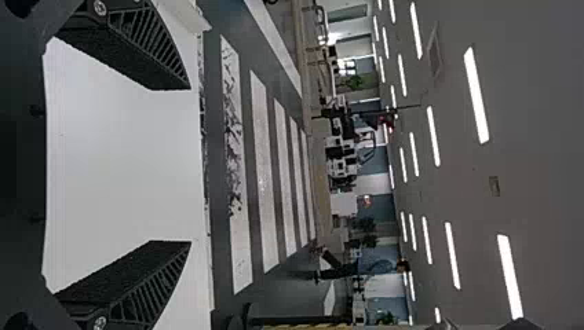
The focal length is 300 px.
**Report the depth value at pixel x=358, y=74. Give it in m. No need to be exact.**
12.2 meters

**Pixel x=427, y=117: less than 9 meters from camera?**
yep

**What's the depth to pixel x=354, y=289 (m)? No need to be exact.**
13.9 meters

